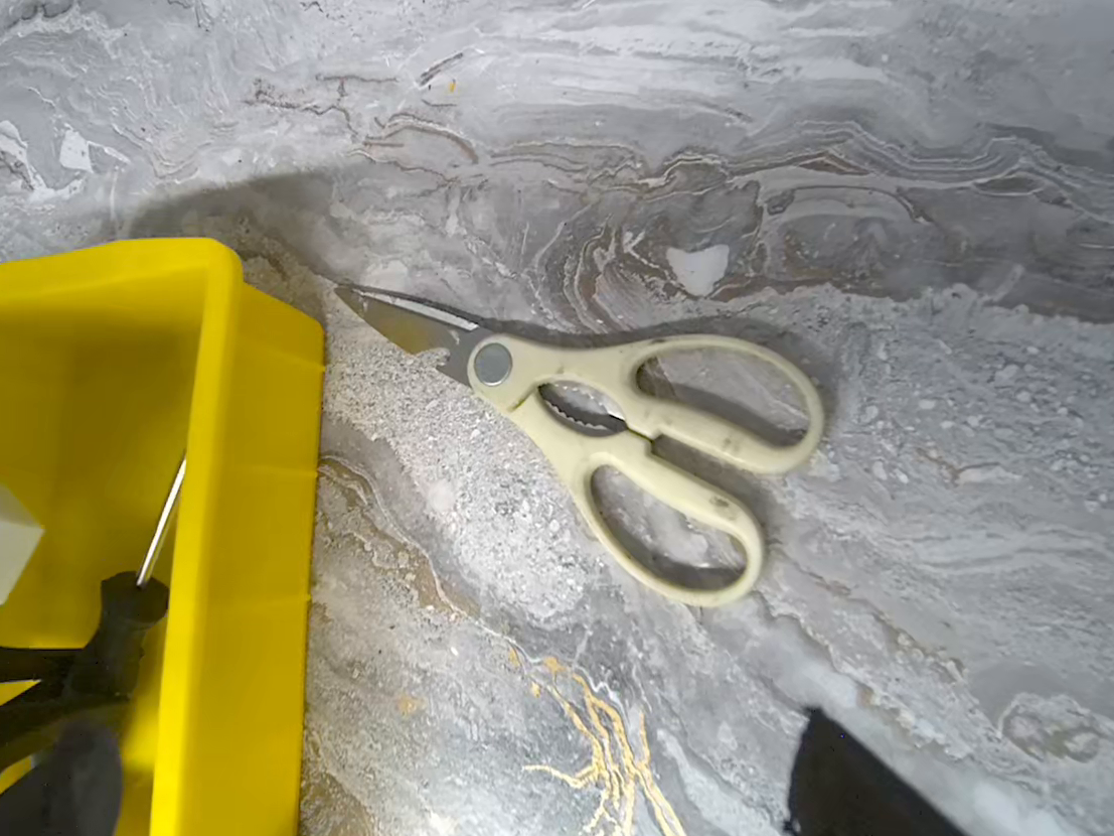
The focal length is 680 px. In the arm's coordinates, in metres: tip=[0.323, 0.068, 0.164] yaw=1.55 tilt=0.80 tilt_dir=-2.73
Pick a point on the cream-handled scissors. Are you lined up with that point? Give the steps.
Cream-handled scissors: at (634, 425)
Where the gripper would land if it went straight down: (632, 640)
Offset right in the picture ≈ 0.007 m
Offset up in the picture ≈ 0.067 m
Picture right, in the arm's axes = (cos(yaw), sin(yaw)) = (cos(1.55), sin(1.55)) = (0.021, 1.000)
Picture up, in the arm's axes = (-sin(yaw), cos(yaw)) = (-1.000, 0.021)
Move = offset right × picture right + offset up × picture up = 0.007 × (0.021, 1.000) + 0.067 × (-1.000, 0.021) = (-0.067, 0.008) m
Target = tip + move = (0.323, 0.068) + (-0.067, 0.008) = (0.256, 0.076) m
Length of the move = √((-0.067)² + 0.008²) = 0.067 m
Lined up (within 0.02 m)? 0.067 ≥ 0.02, so no
